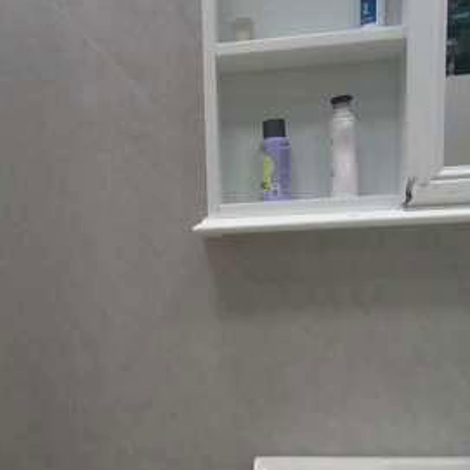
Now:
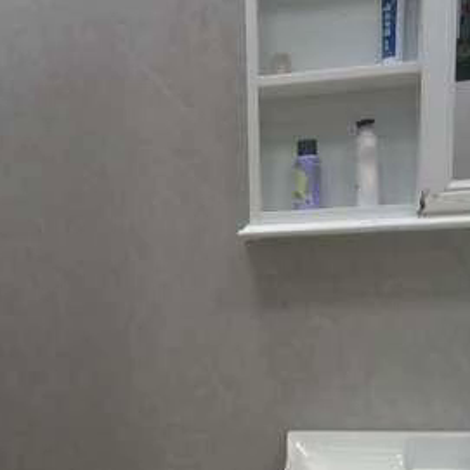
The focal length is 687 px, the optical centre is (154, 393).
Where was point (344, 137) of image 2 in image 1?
[317, 118]
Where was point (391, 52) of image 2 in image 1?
[370, 17]
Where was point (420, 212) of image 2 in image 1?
[406, 203]
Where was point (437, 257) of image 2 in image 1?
[425, 257]
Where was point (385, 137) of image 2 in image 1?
[364, 118]
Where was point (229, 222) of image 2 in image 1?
[185, 216]
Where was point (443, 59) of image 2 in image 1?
[431, 24]
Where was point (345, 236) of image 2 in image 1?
[319, 233]
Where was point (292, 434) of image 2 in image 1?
[259, 461]
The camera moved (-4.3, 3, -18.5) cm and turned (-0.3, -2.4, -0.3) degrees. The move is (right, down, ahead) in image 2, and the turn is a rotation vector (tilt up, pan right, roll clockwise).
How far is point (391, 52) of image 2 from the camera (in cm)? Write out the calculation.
Same point in image 1: (370, 17)
Lens distortion: small
Corrected for the turn = (370, 17) rotated by (0.3, 2.4, 0.3) degrees = (405, 8)
Disparity in y = 8 − 52 = -44 px
Pixels from centre = 8 − 393 = -385 px
Depth = (focal length × move down − pixels from centre × move ahead) ÷ disparity = (687 × 3 − (-385) × (-18.5)) ÷ (-44) = (2061 − 7122.5) ÷ (-44) = -5061.5 ÷ (-44) = 115.0 cm
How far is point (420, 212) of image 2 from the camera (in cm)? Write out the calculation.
Same point in image 1: (406, 203)
Lens distortion: small
Corrected for the turn = (406, 203) rotated by (0.3, 2.4, 0.3) degrees = (441, 197)
Disparity in x = 441 − 420 = 21 px
Pixels from centre = 441 − 154 = 287 px
Depth = (focal length × move right − pixels from centre × move ahead) ÷ disparity = (687 × (-4.3) − 287 × (-18.5)) ÷ 21 = (-2954.1 − (-5309.5)) ÷ 21 = 2355.4 ÷ 21 = 112.2 cm
